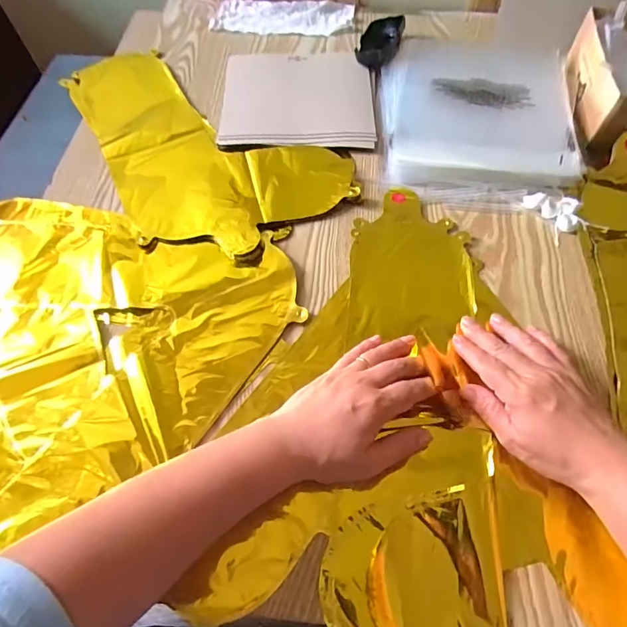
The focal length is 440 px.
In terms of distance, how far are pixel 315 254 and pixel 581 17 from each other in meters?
0.508

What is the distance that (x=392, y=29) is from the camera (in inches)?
24.84

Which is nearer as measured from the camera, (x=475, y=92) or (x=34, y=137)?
(x=475, y=92)

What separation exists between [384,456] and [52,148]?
0.666m

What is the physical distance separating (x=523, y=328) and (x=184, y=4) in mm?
739

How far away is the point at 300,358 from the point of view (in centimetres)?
40.3

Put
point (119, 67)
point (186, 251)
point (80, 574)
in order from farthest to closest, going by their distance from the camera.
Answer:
point (119, 67) > point (186, 251) > point (80, 574)

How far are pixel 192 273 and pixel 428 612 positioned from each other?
352 millimetres

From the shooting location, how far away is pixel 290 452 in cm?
31.5

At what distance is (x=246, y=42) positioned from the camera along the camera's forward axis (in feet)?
2.207

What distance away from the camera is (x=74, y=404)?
37.8cm

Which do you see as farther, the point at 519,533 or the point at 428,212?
the point at 428,212

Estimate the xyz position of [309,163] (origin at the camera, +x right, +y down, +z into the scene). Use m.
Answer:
(-0.005, -0.180, 0.523)

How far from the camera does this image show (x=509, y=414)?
1.116ft

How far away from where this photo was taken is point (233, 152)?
1.778 feet

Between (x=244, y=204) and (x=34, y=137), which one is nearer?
(x=244, y=204)

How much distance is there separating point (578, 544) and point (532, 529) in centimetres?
3.6

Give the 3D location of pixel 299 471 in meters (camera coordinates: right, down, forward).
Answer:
(-0.010, 0.115, 0.316)

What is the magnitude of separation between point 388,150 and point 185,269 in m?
0.274

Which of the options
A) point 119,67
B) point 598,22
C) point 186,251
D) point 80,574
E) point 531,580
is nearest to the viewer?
point 80,574

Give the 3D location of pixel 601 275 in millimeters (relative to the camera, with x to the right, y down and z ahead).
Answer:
(288, -38, 436)

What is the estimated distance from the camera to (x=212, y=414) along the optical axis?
37.7 centimetres

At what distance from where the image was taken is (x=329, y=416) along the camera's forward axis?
321 mm
